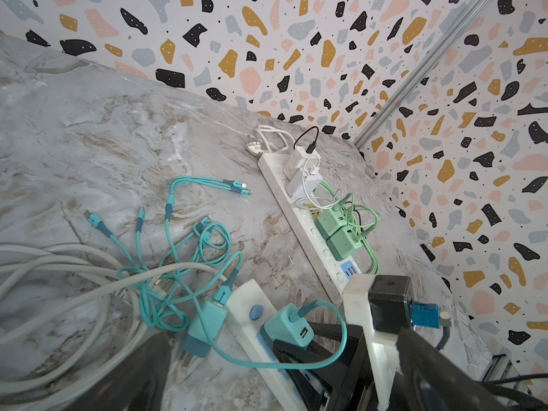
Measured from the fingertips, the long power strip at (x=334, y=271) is 12.0 inches away.
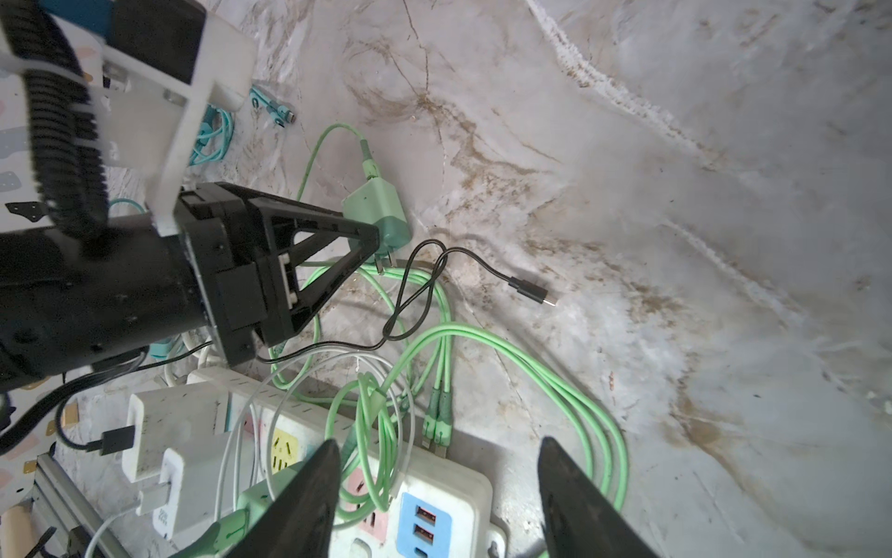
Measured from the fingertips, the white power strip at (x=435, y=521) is 4.5 inches away.
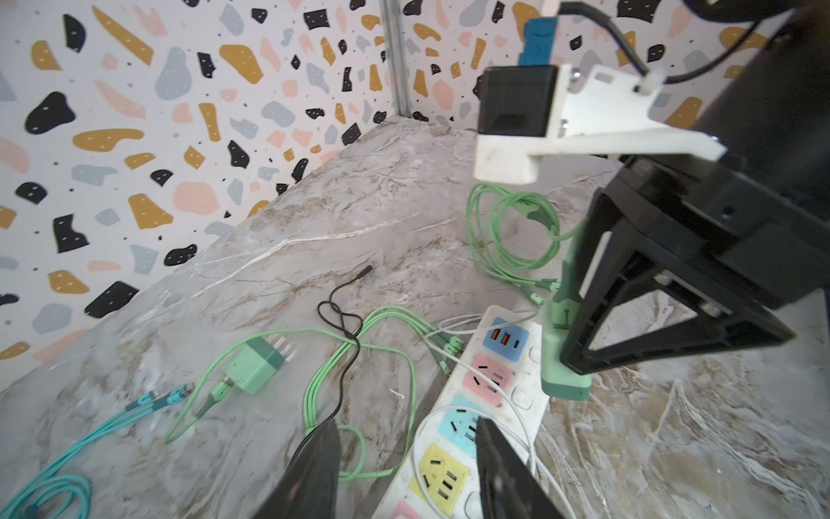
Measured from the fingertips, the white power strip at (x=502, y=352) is 7.7 inches away.
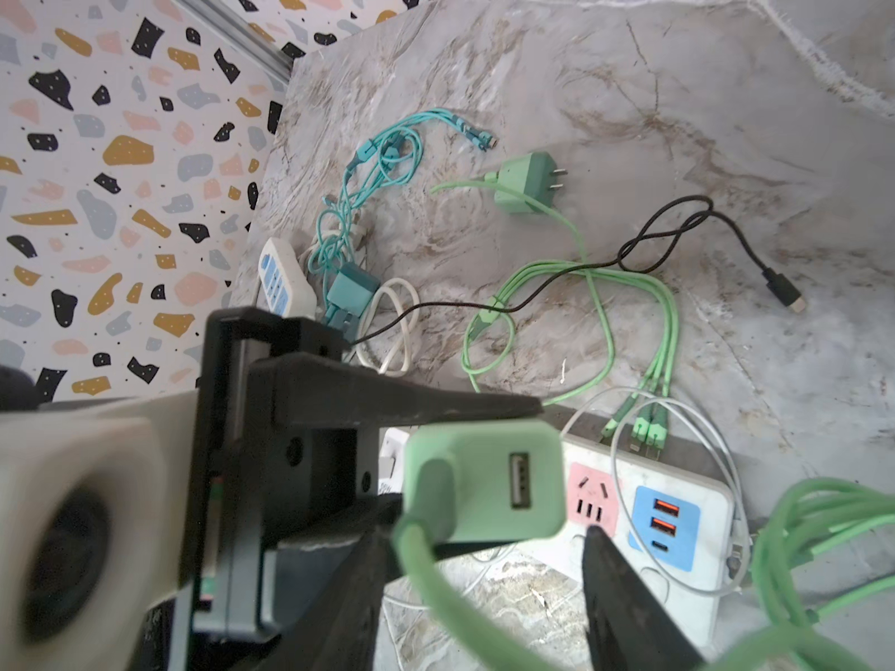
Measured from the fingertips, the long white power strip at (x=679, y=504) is 6.5 inches away.
